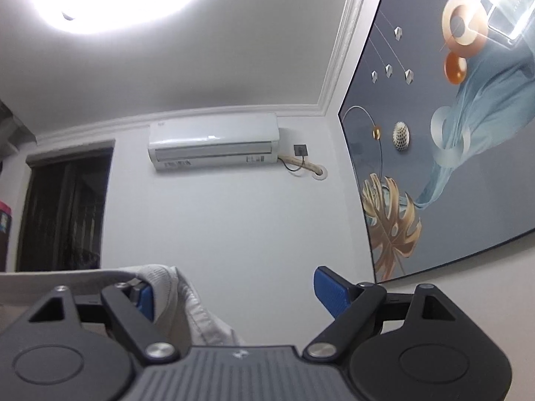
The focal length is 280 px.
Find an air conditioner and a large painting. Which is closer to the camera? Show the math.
Air conditioner: at (213, 140), depth: about 160.6 cm
Large painting: at (442, 142), depth: about 64.9 cm
Comparison: 64.9 < 160.6
Closer: large painting
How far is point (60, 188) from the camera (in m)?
1.998
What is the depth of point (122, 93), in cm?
171.0
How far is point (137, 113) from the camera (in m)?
1.895
